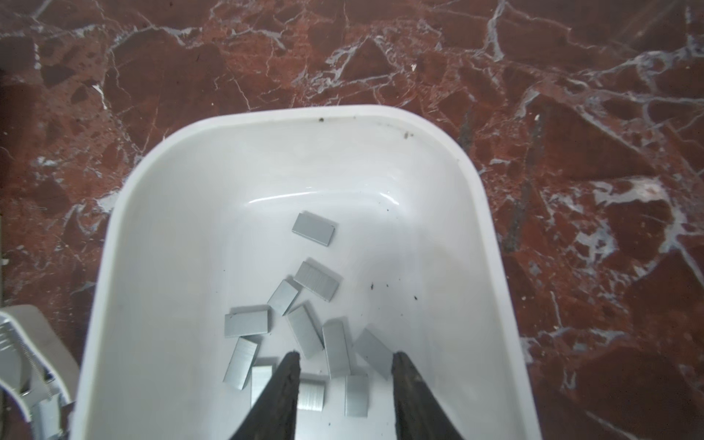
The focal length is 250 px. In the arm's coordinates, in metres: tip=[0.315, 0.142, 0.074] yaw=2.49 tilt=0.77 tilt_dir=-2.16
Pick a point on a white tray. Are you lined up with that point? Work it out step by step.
White tray: pixel (304, 112)
Where the gripper would land if lowered straight down: (345, 341)
Error right in the picture ≈ -0.017 m
Error up in the picture ≈ 0.103 m
Picture right, in the arm's axes = (cos(yaw), sin(yaw)) = (cos(2.49), sin(2.49)) = (-0.795, 0.606)
Picture up, in the arm's axes = (-sin(yaw), cos(yaw)) = (-0.606, -0.795)
Move = error right * picture right + error up * picture up = -0.017 * (-0.795, 0.606) + 0.103 * (-0.606, -0.795) = (-0.049, -0.092) m
Target = tip + move = (0.315, 0.142) + (-0.049, -0.092) = (0.266, 0.050) m
Distance to move = sqrt((-0.049)^2 + (-0.092)^2) = 0.104 m
Lined up (within 0.02 m)? 0.104 >= 0.02, so no
